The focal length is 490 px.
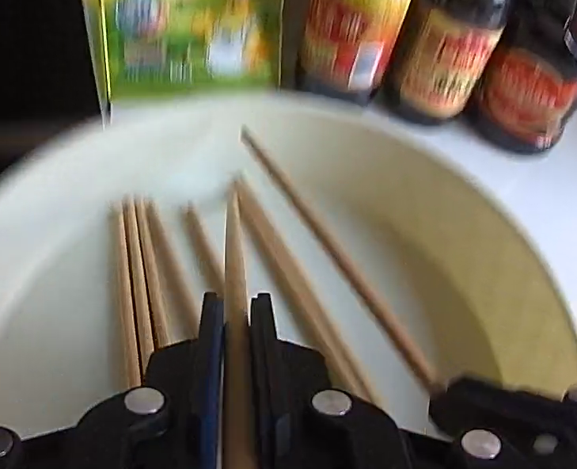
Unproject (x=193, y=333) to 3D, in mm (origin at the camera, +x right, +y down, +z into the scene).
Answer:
(-44, 48, 224)

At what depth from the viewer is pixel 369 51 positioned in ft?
0.962

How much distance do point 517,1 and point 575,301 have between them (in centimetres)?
21.4

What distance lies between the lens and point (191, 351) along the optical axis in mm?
101

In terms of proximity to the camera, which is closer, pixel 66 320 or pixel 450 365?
pixel 66 320

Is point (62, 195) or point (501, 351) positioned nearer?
point (62, 195)

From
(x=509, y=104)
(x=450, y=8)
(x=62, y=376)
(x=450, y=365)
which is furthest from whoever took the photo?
(x=509, y=104)

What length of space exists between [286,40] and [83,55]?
15.5cm

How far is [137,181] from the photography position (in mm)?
243

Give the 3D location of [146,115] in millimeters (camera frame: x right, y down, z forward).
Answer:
(-67, -56, 217)

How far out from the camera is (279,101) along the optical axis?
23.6cm

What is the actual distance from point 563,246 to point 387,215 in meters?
0.165

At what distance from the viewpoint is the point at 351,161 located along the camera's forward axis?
256 mm

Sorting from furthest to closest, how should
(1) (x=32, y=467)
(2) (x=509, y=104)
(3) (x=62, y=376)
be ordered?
(2) (x=509, y=104) → (3) (x=62, y=376) → (1) (x=32, y=467)

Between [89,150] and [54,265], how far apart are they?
0.065 meters

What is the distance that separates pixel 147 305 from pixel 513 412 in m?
0.167

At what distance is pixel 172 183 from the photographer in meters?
0.256

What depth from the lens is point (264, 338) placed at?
105 millimetres

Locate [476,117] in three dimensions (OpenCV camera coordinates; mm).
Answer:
(154, -91, 365)

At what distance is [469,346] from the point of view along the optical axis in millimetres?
249

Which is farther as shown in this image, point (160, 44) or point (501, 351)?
point (160, 44)

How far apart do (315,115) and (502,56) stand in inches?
7.02

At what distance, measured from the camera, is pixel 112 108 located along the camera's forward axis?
32.2 cm
